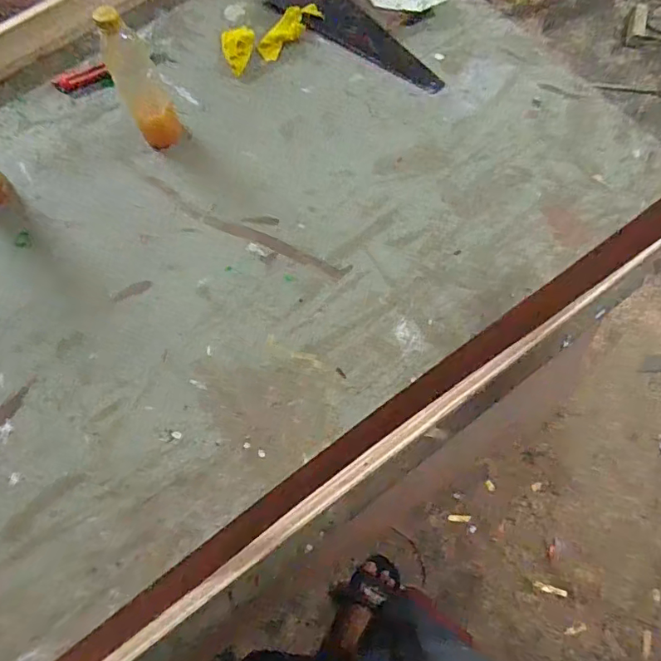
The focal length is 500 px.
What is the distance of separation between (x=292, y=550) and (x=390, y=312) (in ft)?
0.994

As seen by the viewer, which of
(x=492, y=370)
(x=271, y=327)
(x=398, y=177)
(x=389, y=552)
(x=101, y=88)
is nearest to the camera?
(x=492, y=370)

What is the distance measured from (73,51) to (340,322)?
2.185 feet

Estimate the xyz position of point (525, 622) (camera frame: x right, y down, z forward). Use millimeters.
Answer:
(491, 736, 1267)

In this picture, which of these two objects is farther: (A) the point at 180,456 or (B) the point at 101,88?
(B) the point at 101,88

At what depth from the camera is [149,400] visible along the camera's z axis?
620 mm

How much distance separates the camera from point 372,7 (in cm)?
80.4

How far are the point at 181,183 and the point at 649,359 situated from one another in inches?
54.02

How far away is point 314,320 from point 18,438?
38.6cm

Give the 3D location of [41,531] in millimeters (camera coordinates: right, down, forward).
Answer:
(-331, 229, 575)

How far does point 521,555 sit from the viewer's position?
1318mm

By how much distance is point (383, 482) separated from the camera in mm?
582

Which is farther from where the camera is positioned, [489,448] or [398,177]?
[489,448]

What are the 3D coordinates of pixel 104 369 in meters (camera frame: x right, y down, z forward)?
(-0.289, 0.049, 0.641)

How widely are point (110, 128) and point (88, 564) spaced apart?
2.015 ft

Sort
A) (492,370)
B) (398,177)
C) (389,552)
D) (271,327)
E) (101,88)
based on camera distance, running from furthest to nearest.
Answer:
(389,552)
(101,88)
(398,177)
(271,327)
(492,370)

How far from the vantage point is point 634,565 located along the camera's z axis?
1.280m

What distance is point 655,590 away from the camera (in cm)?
126.2

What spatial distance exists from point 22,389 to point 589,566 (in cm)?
135.6

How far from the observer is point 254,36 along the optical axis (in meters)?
0.800

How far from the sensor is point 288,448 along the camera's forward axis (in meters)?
0.595

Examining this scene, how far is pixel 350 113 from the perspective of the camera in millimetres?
762

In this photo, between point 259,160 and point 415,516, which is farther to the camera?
point 415,516
